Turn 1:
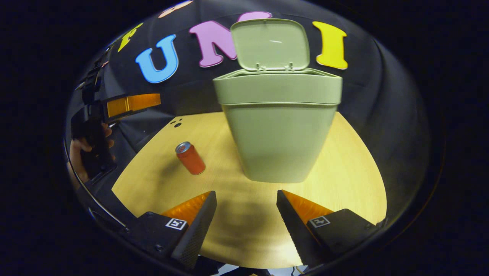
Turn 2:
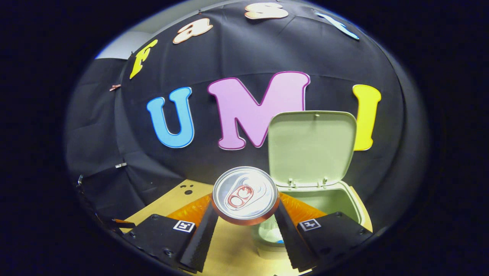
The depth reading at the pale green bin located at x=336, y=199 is twenty-one centimetres.
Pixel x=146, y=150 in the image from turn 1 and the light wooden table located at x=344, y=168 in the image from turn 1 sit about ninety-six centimetres from each other.
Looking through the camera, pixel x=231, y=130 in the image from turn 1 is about twenty-three centimetres away.
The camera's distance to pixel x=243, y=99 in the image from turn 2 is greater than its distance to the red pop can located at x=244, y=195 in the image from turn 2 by thirty centimetres.
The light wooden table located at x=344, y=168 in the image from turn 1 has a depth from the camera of twenty-nine centimetres.
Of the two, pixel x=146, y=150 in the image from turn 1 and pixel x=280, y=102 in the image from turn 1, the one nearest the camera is pixel x=280, y=102 in the image from turn 1.
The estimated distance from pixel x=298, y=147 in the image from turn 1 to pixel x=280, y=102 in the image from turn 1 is eleven centimetres.
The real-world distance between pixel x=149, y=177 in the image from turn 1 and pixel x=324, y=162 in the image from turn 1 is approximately sixty-seven centimetres.
